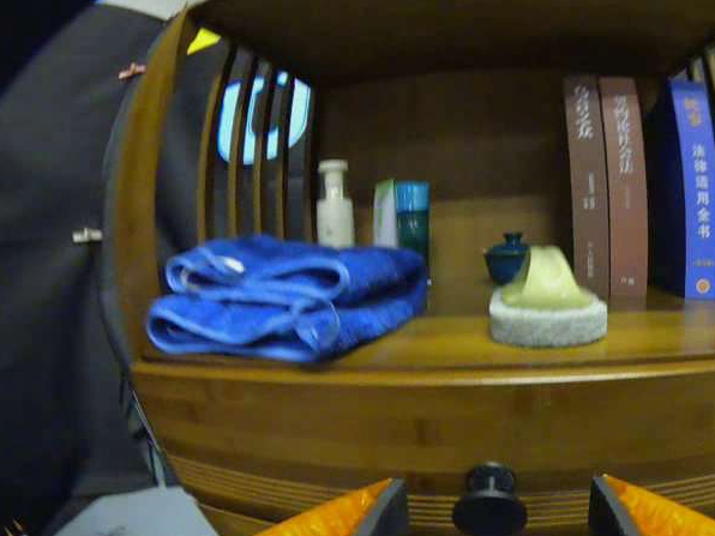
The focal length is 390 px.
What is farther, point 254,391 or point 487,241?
point 487,241

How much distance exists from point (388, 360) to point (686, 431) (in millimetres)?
171

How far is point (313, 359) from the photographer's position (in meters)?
0.214

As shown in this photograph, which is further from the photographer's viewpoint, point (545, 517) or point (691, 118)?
point (691, 118)

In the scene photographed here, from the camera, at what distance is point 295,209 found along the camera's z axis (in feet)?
1.755

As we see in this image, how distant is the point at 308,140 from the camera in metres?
0.562

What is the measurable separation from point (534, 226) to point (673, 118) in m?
0.248

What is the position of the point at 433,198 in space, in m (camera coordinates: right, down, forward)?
(0.098, -0.110, 0.525)

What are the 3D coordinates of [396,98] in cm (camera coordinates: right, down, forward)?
(3.4, -28.8, 53.8)

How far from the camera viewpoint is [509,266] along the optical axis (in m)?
0.391

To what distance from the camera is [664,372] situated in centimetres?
13.8

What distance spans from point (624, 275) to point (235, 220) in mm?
398

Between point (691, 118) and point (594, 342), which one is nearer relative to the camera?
point (594, 342)

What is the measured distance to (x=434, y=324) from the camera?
0.914 feet

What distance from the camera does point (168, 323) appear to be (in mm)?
275

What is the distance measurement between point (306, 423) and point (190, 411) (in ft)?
0.318

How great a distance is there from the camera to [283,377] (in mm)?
208
